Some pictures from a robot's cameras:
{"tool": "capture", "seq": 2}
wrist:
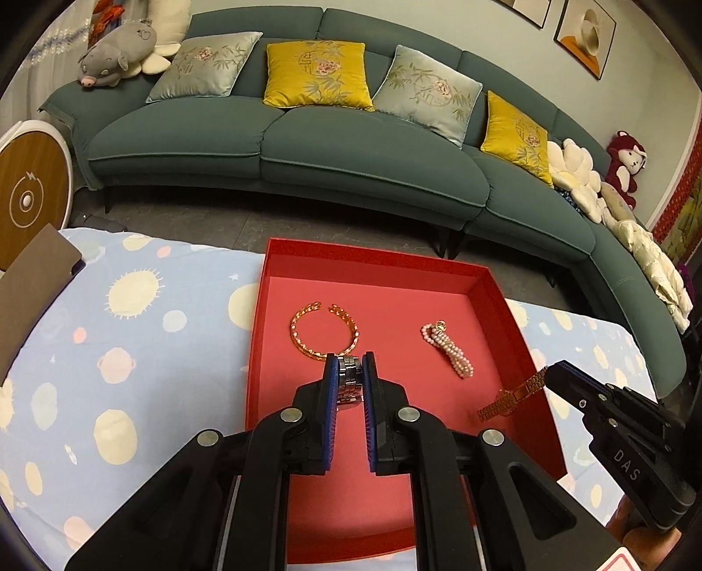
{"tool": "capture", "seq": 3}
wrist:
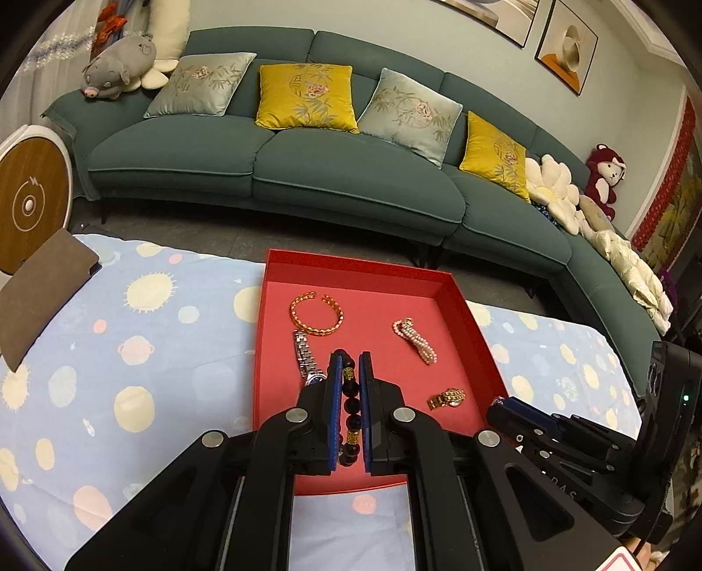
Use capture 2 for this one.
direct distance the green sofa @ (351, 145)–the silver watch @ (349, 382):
27.8 inches.
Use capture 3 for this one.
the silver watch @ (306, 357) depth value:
9.9 inches.
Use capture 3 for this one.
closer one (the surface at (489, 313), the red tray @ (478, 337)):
The red tray @ (478, 337).
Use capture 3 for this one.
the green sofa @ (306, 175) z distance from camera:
28.6 inches.
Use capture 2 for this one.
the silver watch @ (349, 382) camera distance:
4.6 inches.
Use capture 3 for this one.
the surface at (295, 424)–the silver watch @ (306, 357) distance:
7.3 inches.
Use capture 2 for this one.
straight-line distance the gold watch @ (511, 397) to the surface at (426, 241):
37.7 inches.
